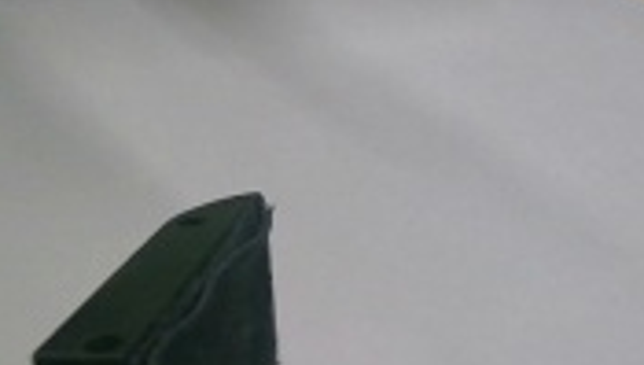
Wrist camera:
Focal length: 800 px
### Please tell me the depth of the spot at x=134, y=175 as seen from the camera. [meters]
0.267 meters

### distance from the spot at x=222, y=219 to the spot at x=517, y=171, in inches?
8.8 inches

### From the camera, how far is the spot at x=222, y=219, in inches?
3.6 inches

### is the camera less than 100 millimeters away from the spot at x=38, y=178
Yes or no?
No

